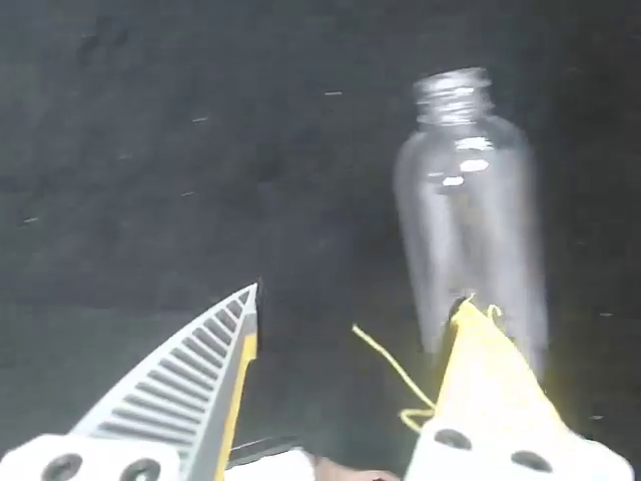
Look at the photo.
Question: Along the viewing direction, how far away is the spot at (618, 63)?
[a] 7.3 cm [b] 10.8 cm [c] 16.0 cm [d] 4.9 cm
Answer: c

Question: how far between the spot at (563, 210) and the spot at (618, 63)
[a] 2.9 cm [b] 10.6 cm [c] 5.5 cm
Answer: c

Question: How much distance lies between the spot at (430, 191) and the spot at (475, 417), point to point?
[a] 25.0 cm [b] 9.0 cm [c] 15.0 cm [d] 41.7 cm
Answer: b

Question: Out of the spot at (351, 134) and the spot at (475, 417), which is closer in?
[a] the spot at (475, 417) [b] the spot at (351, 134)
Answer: a

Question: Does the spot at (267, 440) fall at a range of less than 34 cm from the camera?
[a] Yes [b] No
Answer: a

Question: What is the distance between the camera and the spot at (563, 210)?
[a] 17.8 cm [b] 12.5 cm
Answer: a

